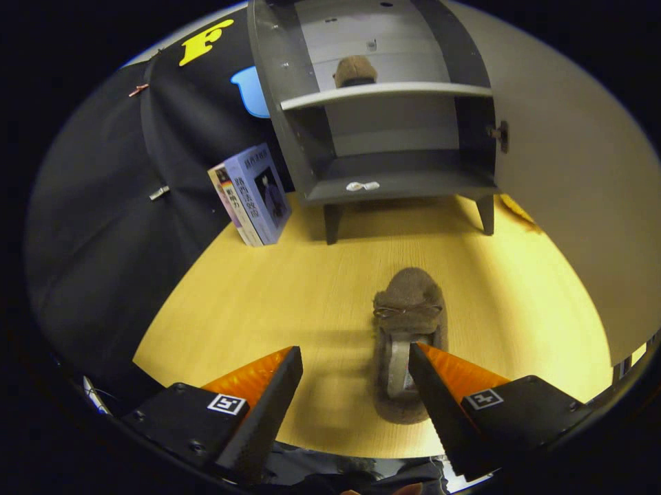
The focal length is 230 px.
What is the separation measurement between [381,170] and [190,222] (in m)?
0.725

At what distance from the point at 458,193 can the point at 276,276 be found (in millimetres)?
361

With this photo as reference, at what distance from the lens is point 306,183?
35.5 centimetres

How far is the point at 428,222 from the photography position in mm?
419

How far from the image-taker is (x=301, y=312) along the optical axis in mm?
336

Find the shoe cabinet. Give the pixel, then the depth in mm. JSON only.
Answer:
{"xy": [383, 104], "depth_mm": 420}

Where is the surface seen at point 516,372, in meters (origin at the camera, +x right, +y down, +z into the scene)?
(0.215, 0.172, 0.155)

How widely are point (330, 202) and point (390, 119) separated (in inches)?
12.64

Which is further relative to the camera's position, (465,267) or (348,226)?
(348,226)

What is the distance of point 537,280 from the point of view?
24.3 cm

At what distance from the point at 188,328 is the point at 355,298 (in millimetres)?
347

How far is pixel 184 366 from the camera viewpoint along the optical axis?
0.290 metres

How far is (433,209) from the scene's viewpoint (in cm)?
45.1

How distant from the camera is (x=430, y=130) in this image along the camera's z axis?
44.4cm

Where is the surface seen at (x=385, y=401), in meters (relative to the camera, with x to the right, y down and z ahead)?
(0.049, 0.176, 0.169)

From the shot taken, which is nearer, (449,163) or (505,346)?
(505,346)

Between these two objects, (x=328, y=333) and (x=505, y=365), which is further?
(x=328, y=333)

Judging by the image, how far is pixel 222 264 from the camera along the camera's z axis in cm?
50.3

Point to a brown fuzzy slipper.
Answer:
(410, 322)
